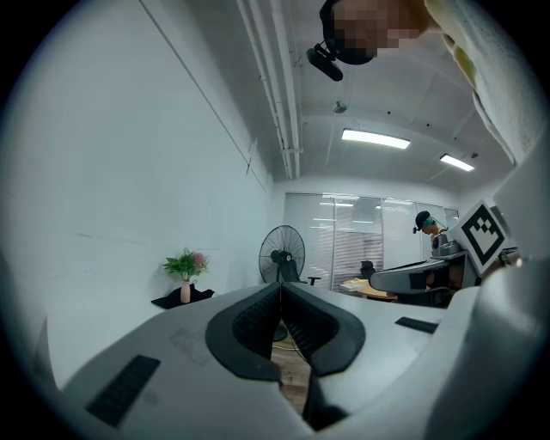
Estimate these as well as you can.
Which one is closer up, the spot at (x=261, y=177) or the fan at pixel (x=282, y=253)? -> Closer: the fan at pixel (x=282, y=253)
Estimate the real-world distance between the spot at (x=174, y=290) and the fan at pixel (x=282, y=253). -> Best guess: 1.16 m.
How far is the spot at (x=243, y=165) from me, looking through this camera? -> The depth is 1.48 m.
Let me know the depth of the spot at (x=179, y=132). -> Somewhere near 0.59 m.
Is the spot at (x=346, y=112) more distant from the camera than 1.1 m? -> yes
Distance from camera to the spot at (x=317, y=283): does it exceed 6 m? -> no
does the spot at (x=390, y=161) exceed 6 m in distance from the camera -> no
